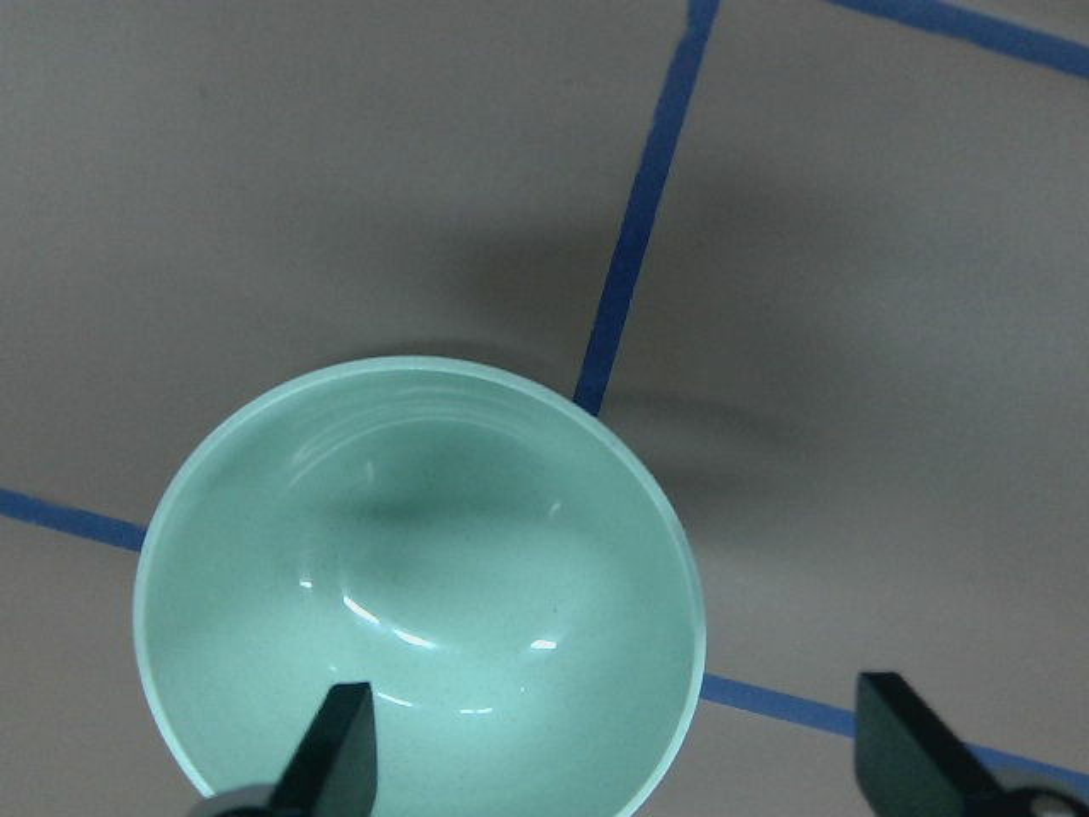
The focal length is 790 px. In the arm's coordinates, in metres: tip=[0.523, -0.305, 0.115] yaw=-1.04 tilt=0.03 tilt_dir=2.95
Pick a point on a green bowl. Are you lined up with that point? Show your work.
Green bowl: pixel (426, 528)
Going straight down, the gripper lands at: (594, 551)
Error right in the picture ~ -0.055 m
Error up in the picture ~ 0.007 m
Picture right, in the arm's axes = (cos(yaw), sin(yaw)) = (cos(-1.04), sin(-1.04)) = (0.506, -0.862)
Picture up, in the arm's axes = (-sin(yaw), cos(yaw)) = (0.862, 0.506)
Move = error right * picture right + error up * picture up = -0.055 * (0.506, -0.862) + 0.007 * (0.862, 0.506) = (-0.022, 0.051) m
Target = tip + move = (0.523, -0.305) + (-0.022, 0.051) = (0.501, -0.254) m
Length of the move = sqrt((-0.022)**2 + 0.051**2) = 0.056 m
Lined up (within 0.02 m)? 0.056 >= 0.02, so no
